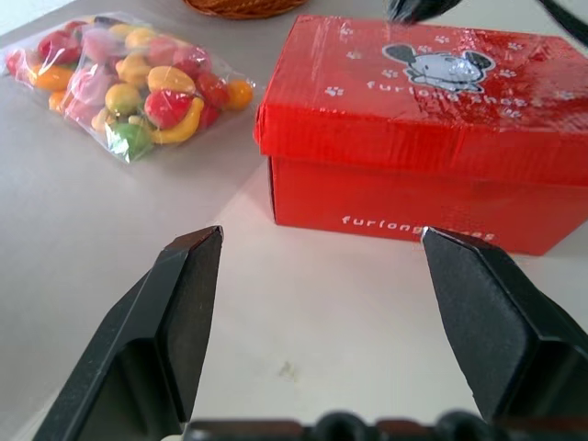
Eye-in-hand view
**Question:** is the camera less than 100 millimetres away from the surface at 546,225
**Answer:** no

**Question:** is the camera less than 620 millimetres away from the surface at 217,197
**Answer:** yes

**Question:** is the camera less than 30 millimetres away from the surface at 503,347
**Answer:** no

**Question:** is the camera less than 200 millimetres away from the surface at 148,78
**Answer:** no

